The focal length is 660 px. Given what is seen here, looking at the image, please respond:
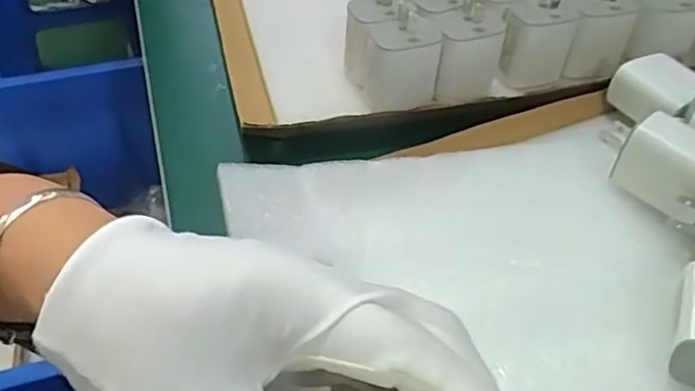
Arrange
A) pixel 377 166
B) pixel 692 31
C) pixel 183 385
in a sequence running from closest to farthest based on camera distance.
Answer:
1. pixel 183 385
2. pixel 377 166
3. pixel 692 31

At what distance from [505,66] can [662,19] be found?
0.318 ft

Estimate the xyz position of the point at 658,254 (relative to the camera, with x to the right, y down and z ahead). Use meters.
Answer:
(0.146, 0.028, 0.318)

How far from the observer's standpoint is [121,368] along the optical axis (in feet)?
0.580

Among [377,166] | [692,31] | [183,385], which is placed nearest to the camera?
[183,385]

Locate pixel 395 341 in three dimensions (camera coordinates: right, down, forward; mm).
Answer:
(13, 39, 178)

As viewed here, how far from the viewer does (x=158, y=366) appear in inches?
6.91

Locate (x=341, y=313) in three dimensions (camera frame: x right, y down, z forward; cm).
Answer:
(-0.2, 3.2, 18.1)

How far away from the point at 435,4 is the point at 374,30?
0.049 metres

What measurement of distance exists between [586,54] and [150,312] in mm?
340

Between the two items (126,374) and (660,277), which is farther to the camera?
(660,277)

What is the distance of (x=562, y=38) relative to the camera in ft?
1.341

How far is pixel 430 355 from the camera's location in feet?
0.579

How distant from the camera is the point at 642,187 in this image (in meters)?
0.338

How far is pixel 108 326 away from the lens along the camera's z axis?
181mm

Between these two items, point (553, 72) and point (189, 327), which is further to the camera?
point (553, 72)

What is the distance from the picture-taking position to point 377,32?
1.279ft

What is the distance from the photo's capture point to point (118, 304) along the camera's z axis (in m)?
0.184

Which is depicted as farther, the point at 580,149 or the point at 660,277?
the point at 580,149

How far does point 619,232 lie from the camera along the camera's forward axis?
329 millimetres

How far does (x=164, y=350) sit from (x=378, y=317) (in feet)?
0.193

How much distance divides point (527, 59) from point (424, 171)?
12.0cm

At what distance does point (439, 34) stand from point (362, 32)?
1.77 inches
